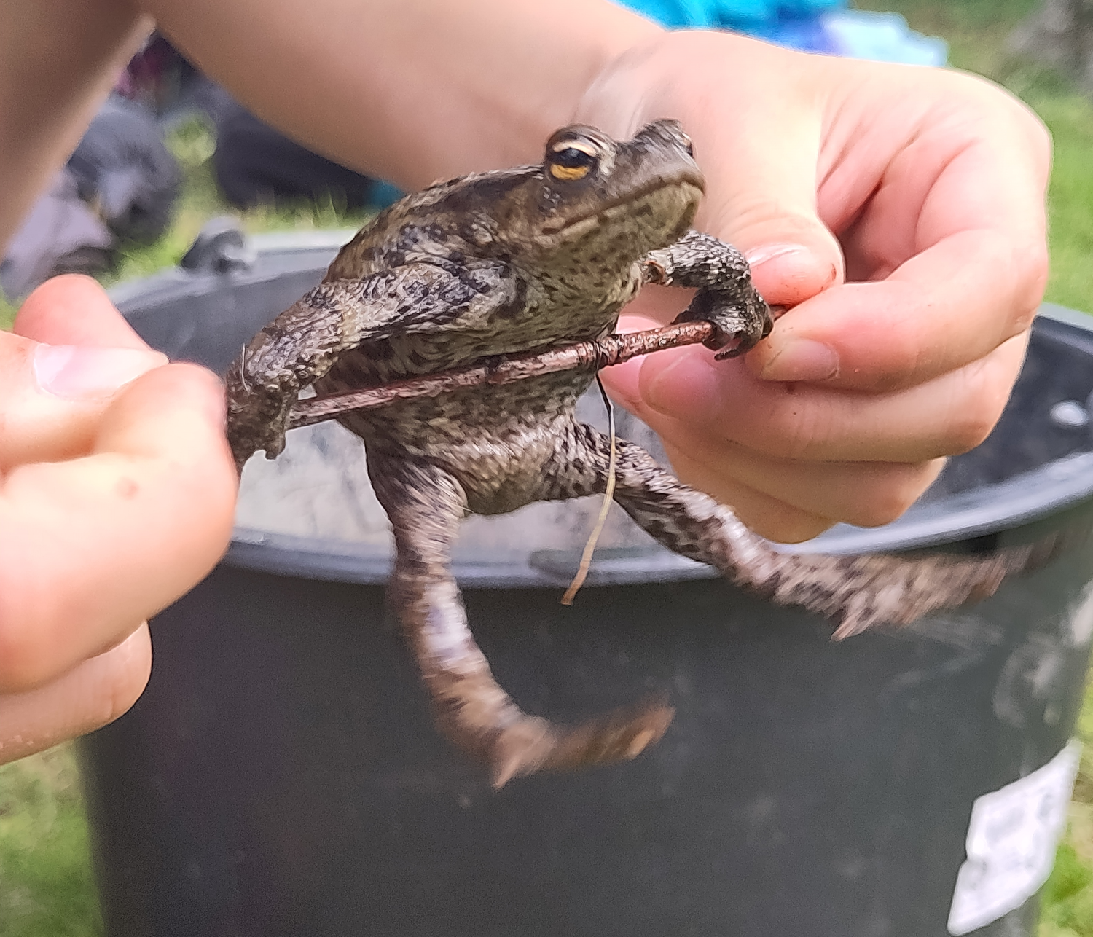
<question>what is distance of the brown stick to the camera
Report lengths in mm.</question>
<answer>266 mm.</answer>
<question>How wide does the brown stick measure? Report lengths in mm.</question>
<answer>4 mm.</answer>
